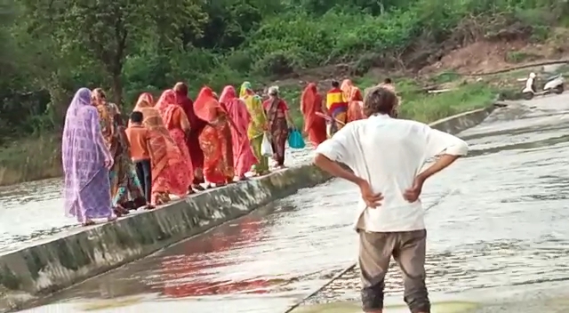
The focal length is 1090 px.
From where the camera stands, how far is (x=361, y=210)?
20.2ft

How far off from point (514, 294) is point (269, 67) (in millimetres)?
49022

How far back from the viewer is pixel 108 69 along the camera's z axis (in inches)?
1737

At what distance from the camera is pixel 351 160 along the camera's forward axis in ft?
20.0

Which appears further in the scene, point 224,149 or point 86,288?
point 224,149

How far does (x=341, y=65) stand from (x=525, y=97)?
14018mm

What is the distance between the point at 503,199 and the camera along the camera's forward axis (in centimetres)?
1341

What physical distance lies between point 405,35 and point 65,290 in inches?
1903

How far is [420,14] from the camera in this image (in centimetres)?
5916

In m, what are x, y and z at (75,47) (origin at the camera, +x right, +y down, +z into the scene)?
(-8.06, -4.19, 41.94)

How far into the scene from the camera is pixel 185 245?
12.7m

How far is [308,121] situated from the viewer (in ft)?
78.0

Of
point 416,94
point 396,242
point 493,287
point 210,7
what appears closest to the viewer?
point 396,242

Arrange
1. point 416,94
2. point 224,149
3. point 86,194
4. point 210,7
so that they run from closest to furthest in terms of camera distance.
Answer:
point 86,194
point 224,149
point 416,94
point 210,7

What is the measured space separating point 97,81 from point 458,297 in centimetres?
4213

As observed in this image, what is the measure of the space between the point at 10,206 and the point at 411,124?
54.4ft

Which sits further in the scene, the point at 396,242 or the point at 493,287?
the point at 493,287

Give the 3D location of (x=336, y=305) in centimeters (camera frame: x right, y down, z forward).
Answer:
(38, 110, 802)

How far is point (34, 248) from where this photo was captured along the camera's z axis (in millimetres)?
10211

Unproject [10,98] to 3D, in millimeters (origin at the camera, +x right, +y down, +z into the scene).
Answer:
(-12052, -2559, 47875)

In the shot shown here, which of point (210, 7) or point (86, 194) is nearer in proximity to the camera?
point (86, 194)

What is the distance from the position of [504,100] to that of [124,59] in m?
16.5

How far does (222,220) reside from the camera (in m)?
14.6
